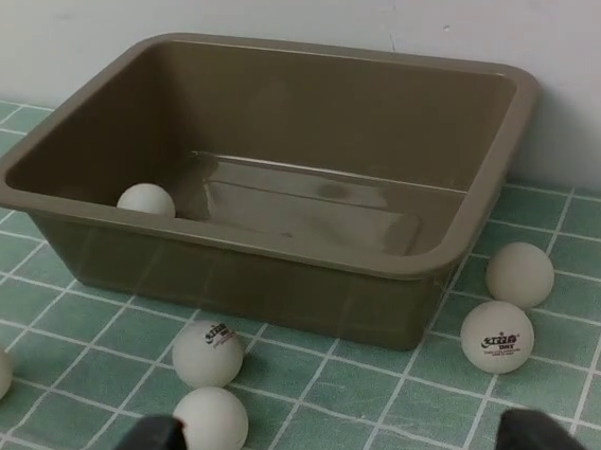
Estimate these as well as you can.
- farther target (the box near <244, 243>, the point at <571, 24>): the point at <571, 24>
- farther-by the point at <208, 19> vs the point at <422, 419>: 209 mm
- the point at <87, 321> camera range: 615 mm
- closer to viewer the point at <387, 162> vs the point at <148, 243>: the point at <148, 243>
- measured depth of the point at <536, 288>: 560 mm
